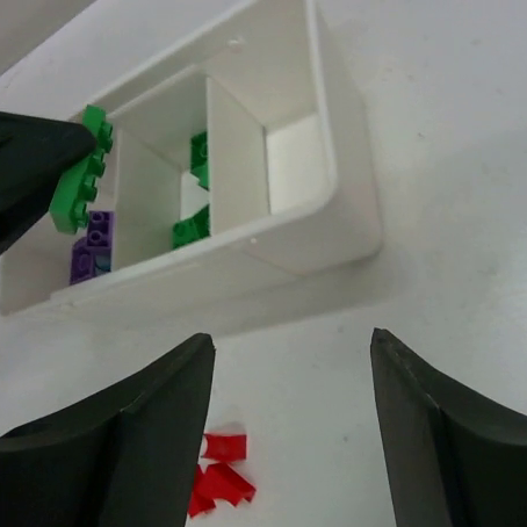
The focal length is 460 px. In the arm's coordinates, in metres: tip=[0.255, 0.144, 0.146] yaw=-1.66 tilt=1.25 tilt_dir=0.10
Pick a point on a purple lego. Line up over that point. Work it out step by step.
Purple lego: at (81, 260)
Where the gripper would land: (417, 378)
Offset right in the picture ~ -0.246 m
Offset up in the picture ~ 0.103 m
Picture right, in the arm's axes = (cos(yaw), sin(yaw)) = (cos(-1.66), sin(-1.66)) = (-0.089, -0.996)
Picture up, in the arm's axes = (-sin(yaw), cos(yaw)) = (0.996, -0.089)
Move = offset right * picture right + offset up * picture up = -0.246 * (-0.089, -0.996) + 0.103 * (0.996, -0.089) = (0.124, 0.236) m
New position = tip + move = (0.255, 0.144) + (0.124, 0.236) = (0.379, 0.380) m
Length of the move = sqrt(0.124**2 + 0.236**2) = 0.267 m
Lined up already (within 0.02 m)? 0.267 >= 0.02, so no
